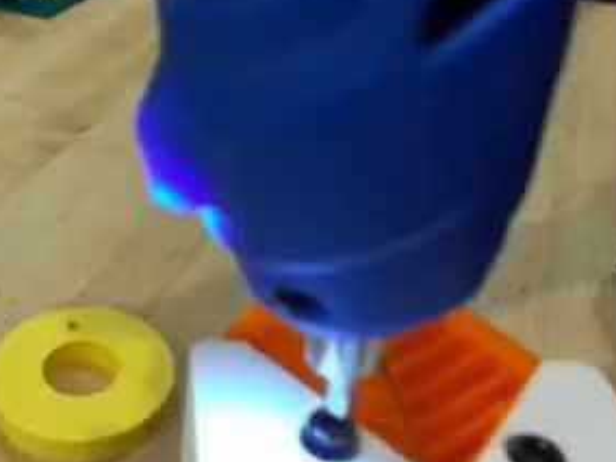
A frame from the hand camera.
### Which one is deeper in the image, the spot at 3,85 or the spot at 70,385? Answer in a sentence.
The spot at 3,85 lies farther out.

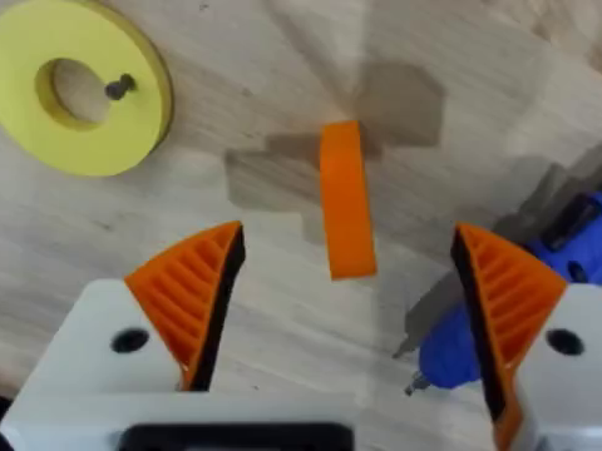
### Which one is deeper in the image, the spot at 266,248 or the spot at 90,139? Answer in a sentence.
The spot at 266,248 lies farther out.

